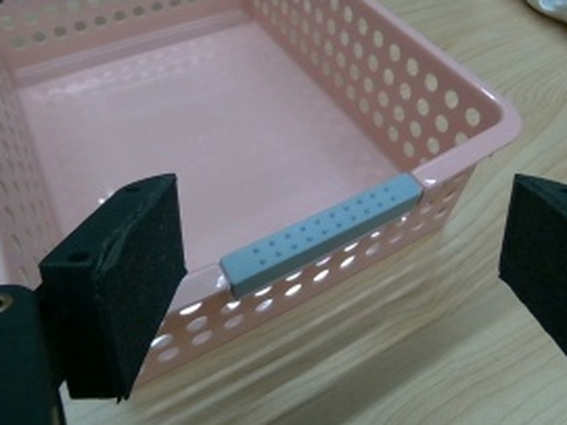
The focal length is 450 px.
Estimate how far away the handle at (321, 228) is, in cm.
16.2
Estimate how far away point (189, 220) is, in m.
0.256
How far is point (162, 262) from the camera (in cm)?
9.3
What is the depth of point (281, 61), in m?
0.352
